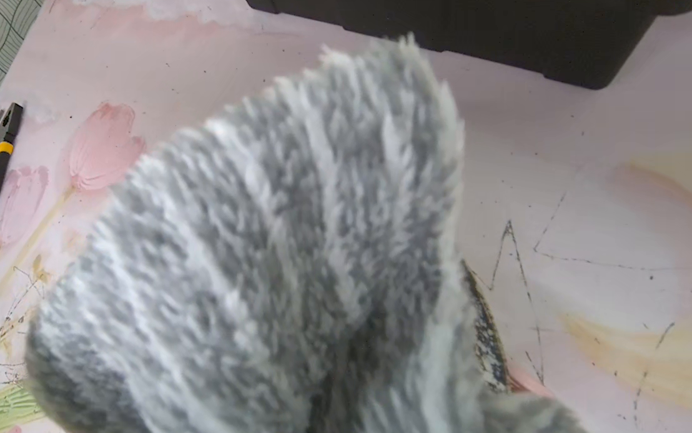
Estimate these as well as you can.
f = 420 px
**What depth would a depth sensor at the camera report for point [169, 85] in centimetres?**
44.3 centimeters

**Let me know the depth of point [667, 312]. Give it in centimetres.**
31.1 centimeters

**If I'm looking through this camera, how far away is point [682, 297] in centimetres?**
31.2 centimeters

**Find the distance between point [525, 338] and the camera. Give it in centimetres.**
31.7 centimeters

